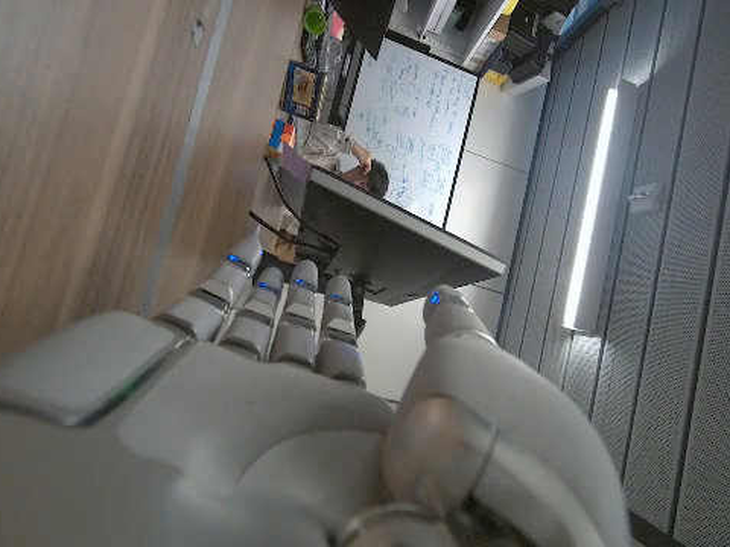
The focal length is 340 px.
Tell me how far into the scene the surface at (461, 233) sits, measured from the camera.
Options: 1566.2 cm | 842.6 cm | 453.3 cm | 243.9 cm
243.9 cm
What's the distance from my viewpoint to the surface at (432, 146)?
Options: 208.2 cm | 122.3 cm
208.2 cm
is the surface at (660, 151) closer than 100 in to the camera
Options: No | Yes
Yes
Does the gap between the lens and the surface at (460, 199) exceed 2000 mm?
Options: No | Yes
Yes
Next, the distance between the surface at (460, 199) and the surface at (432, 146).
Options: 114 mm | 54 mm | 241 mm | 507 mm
507 mm
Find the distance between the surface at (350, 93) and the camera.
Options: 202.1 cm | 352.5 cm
202.1 cm
